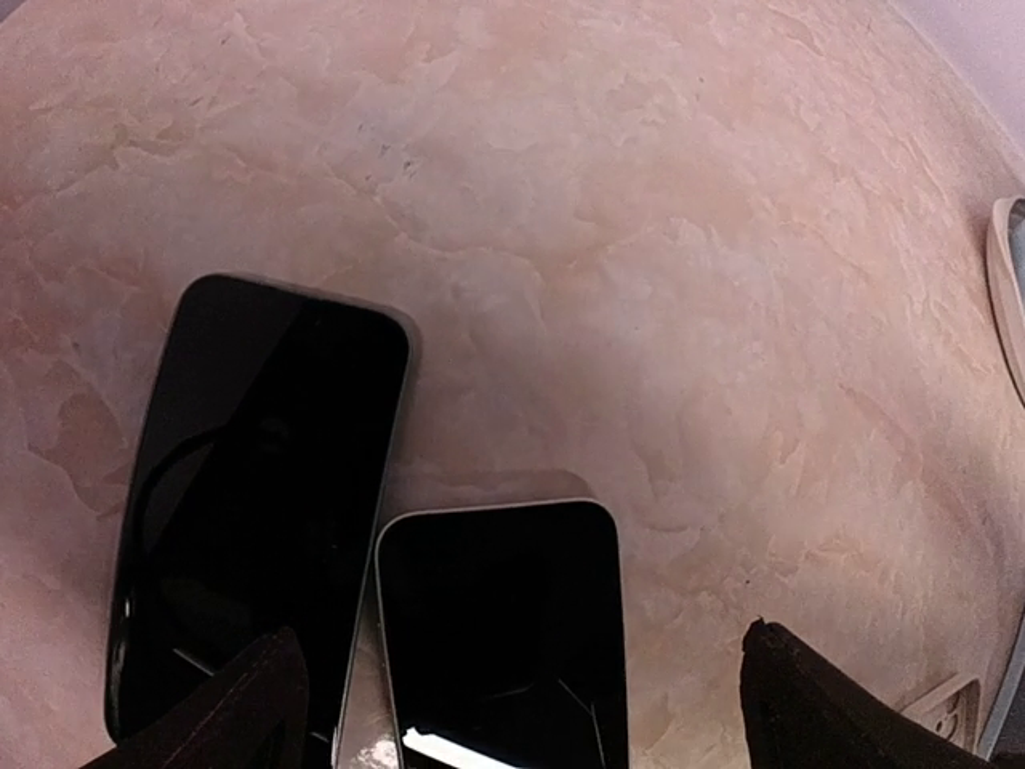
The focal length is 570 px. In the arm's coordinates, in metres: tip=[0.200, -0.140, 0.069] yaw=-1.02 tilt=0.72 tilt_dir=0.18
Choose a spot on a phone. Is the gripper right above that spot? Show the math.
Phone: at (500, 599)
Going straight down, the gripper lands at: (456, 609)
Gap right in the picture ≈ 0.013 m
Gap up in the picture ≈ 0.002 m
Picture right, in the arm's axes = (cos(yaw), sin(yaw)) = (cos(-1.02), sin(-1.02)) = (0.523, -0.852)
Picture up, in the arm's axes = (-sin(yaw), cos(yaw)) = (0.852, 0.523)
Move = gap right * picture right + gap up * picture up = 0.013 * (0.523, -0.852) + 0.002 * (0.852, 0.523) = (0.009, -0.010) m
Target = tip + move = (0.200, -0.140) + (0.009, -0.010) = (0.209, -0.150) m
Length of the move = sqrt(0.009^2 + (-0.010)^2) = 0.013 m
Lined up (within 0.02 m)? 0.013 < 0.02, so yes
